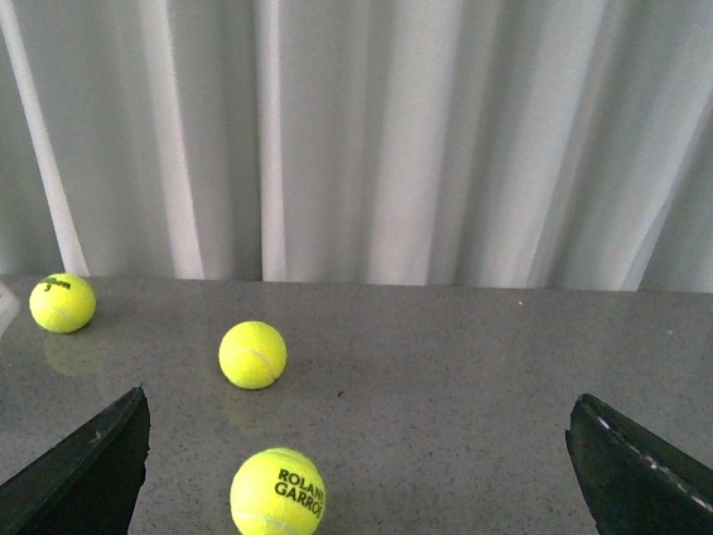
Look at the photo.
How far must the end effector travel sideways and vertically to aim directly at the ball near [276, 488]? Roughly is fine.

left by 1 inch, then down by 8 inches

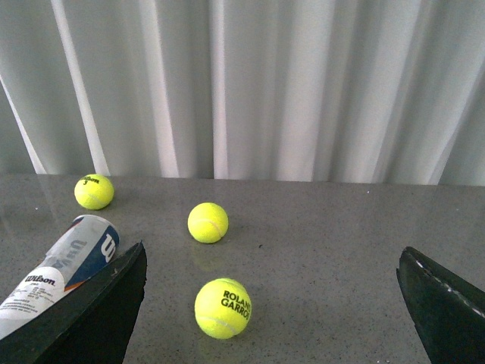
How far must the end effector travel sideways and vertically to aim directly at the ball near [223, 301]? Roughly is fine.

left by 1 inch, then down by 8 inches

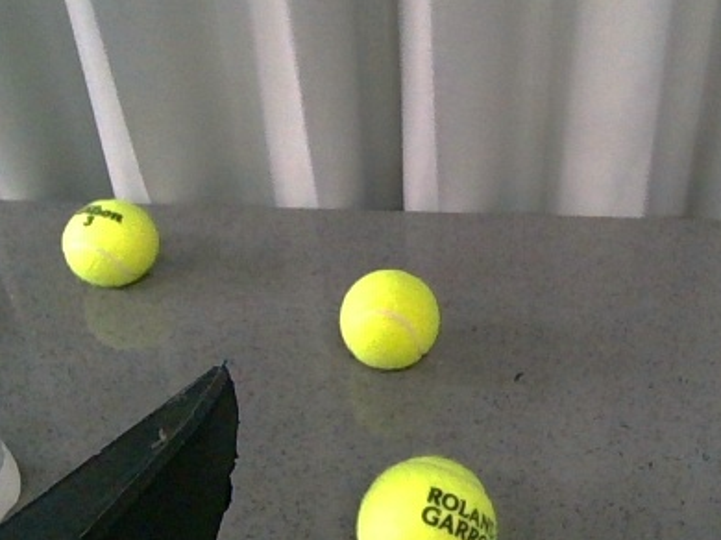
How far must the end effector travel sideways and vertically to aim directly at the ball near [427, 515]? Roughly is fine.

left by 1 inch, then down by 8 inches

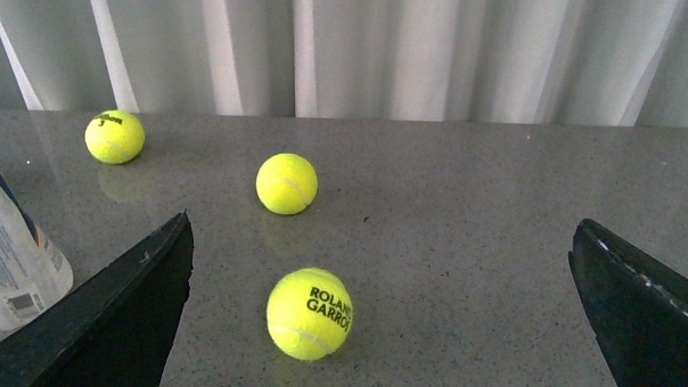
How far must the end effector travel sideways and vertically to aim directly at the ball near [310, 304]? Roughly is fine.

left by 1 inch, then down by 8 inches

